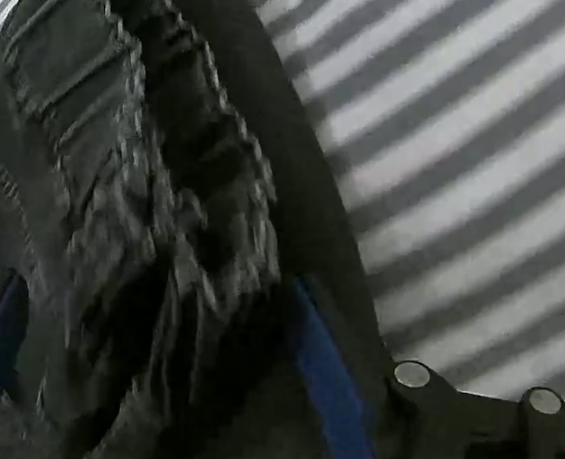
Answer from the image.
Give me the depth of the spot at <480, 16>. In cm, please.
12.2
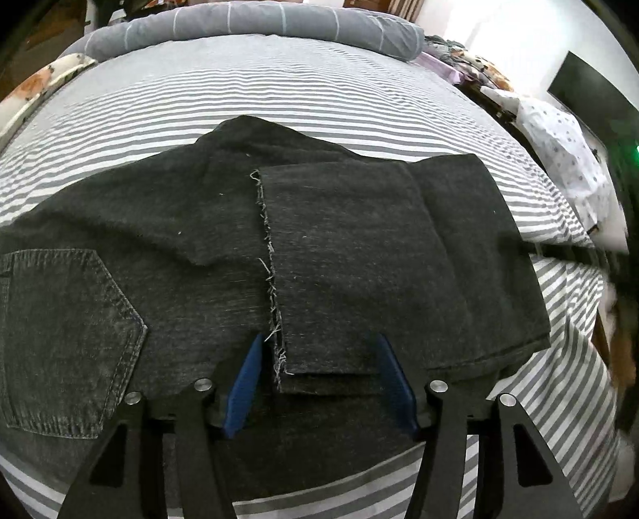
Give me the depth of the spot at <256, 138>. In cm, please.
17.6
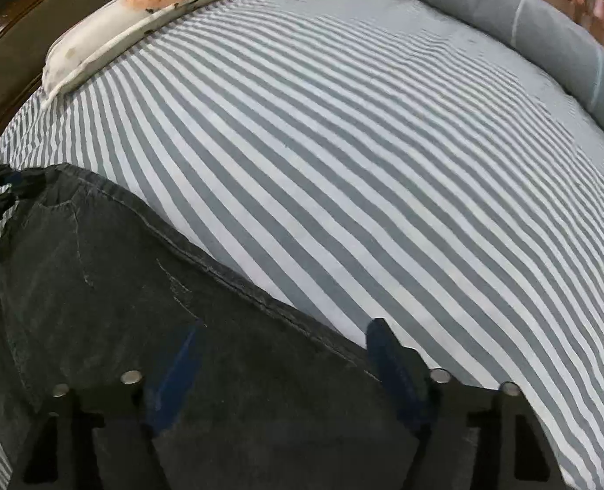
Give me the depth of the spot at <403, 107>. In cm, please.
21.5
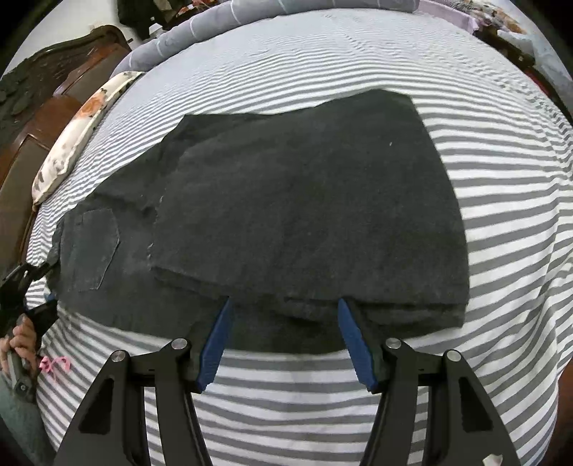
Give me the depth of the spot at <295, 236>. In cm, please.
15.5
